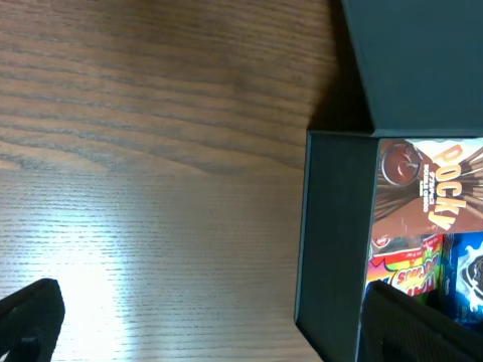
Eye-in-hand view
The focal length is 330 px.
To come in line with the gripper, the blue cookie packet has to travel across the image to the left.
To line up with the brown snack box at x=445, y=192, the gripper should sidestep right.
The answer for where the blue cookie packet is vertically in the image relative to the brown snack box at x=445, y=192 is down.
